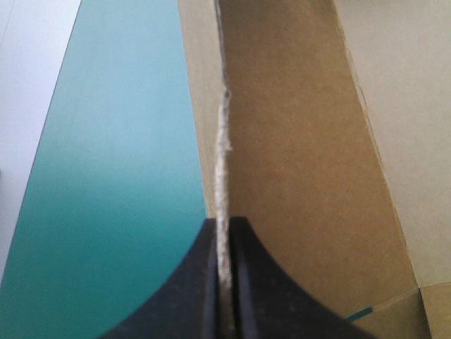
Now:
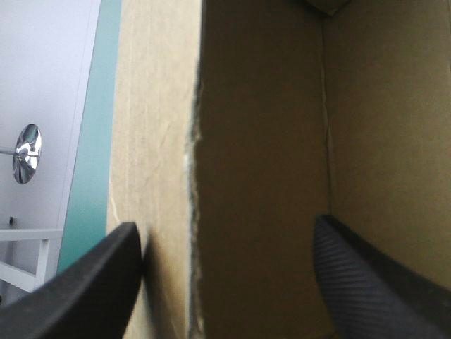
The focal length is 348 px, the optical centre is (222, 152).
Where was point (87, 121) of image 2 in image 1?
[75, 56]
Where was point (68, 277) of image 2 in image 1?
on the gripper
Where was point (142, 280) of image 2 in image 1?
on the gripper
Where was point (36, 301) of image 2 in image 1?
on the gripper
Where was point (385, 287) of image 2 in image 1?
on the gripper
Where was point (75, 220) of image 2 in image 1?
[51, 162]
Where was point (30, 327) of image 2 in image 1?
on the gripper
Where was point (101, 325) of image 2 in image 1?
on the gripper
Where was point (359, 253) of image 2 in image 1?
on the gripper
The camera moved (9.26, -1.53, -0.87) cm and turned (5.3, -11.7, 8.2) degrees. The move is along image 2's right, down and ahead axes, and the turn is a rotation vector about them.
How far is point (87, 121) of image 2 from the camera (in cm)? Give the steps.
In image 1: (75, 56)
Lens distortion: small
Without the rotation = (75, 56) rotated by (-5.3, 11.7, -8.2) degrees = (146, 110)
Shift in x = 146 - 87 = 59 px
Pixels from centre = 146 - 222 = -76 px
Depth = (focal length × move right - pixels from centre × move ahead) / shift = (348 × 9.26 - (-76) × (-0.87)) / 59 = (3222.48 - 66.12) / 59 = 3156.36 / 59 = 53.5 cm
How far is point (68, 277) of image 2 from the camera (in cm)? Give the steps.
In image 1: it moves with the camera, so can't triangulate
Depth ≈ 8.3 cm
